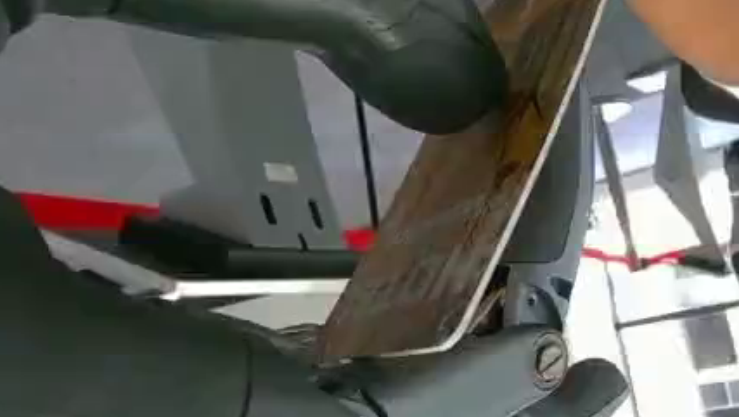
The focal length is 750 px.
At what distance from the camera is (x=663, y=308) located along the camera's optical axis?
4193 mm

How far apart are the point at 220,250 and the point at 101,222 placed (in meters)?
0.36

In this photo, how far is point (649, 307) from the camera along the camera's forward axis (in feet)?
13.95

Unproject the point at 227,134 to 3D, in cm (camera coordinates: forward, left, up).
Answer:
(108.1, 19.3, 10.4)

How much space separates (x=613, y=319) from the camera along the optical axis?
14.577ft

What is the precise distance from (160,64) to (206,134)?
0.16 metres

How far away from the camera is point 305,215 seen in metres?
1.12

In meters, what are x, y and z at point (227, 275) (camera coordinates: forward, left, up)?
(0.953, 0.169, -0.082)

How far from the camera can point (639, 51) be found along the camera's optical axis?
2932mm

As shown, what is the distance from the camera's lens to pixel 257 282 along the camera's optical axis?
979 millimetres

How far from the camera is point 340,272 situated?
1087mm

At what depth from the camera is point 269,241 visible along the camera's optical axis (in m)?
1.05

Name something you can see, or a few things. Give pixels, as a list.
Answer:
- brown patterned card [488, 156]
